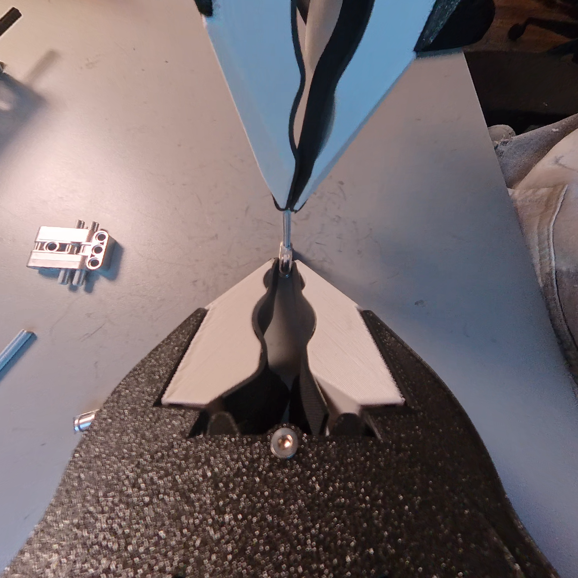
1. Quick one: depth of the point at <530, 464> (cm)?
13.7
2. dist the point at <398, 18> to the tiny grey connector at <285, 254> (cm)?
10.3
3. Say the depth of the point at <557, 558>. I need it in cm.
12.6
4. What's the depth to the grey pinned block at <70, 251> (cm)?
13.8
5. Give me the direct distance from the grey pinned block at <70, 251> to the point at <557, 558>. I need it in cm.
30.9
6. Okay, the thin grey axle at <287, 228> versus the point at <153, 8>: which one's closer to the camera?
thin grey axle at <287, 228>
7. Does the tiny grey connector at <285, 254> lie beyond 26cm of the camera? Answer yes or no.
no
